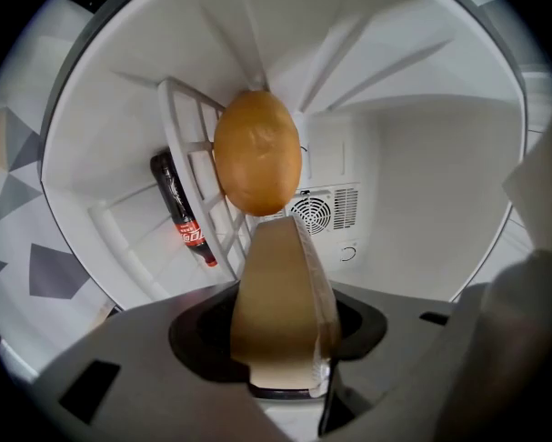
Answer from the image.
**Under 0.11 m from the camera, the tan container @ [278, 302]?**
Yes

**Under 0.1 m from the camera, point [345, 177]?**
No

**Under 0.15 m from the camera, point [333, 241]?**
No

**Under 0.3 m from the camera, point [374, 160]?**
Yes

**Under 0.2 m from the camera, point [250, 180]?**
Yes

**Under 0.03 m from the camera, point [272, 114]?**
No

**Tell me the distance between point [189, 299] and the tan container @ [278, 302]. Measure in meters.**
Just about 0.053 m.

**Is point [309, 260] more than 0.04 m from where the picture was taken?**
Yes

